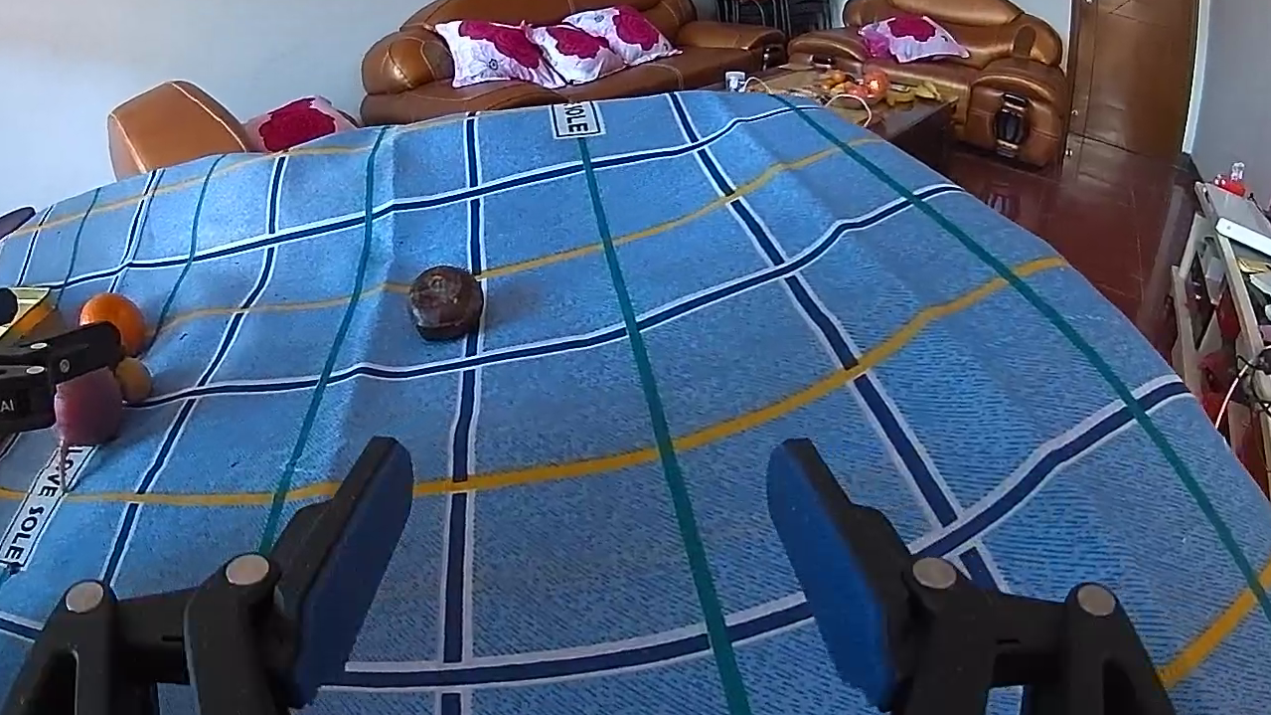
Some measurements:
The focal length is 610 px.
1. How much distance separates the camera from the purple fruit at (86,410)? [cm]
It's roughly 22.9 cm from the lens.
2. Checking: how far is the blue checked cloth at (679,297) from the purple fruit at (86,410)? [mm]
Approximately 312 mm.
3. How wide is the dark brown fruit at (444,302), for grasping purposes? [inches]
1.5 in or so.
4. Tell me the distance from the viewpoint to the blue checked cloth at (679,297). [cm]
Looks like 29.4 cm.
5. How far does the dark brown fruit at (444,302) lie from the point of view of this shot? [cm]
Depth: 30.1 cm.
